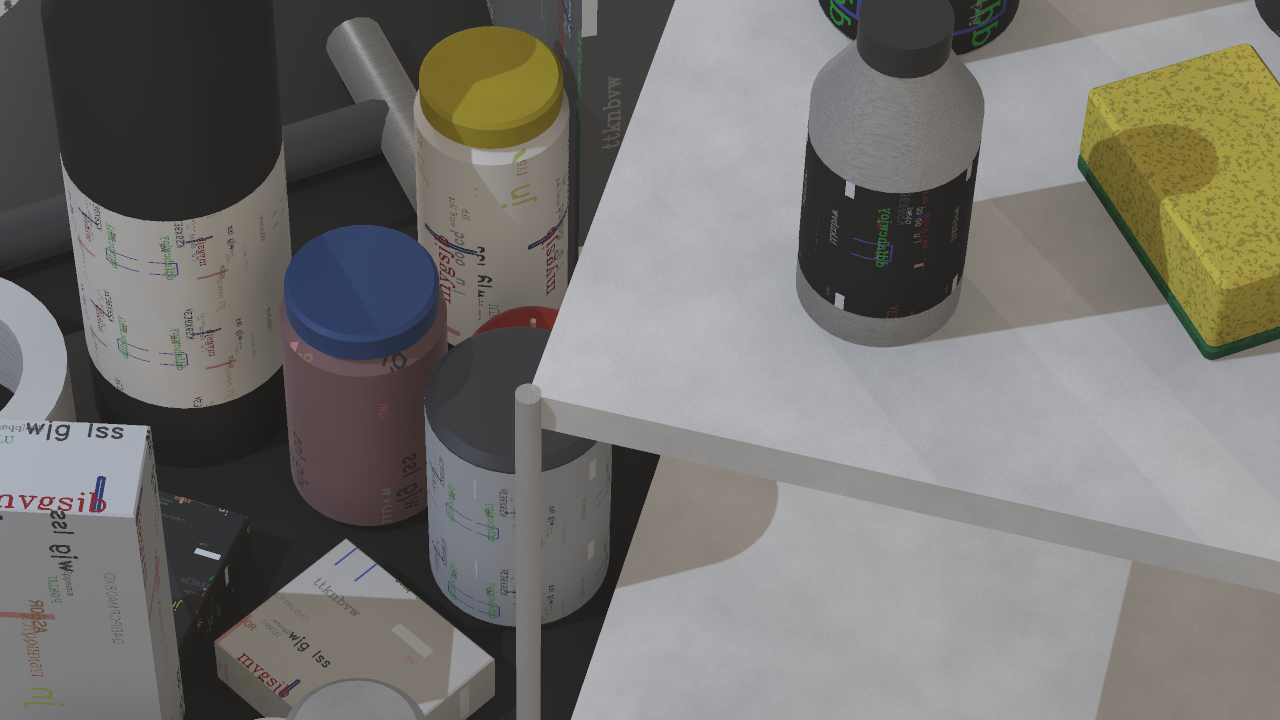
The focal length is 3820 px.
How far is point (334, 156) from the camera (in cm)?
169.7
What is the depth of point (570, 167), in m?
1.615
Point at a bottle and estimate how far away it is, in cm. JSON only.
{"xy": [889, 178], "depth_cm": 121.1}
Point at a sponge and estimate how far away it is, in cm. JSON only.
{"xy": [1197, 189], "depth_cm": 127.1}
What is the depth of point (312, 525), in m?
1.585
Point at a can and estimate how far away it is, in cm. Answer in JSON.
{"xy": [486, 485], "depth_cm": 148.0}
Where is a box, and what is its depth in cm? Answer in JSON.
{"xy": [352, 639], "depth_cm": 151.6}
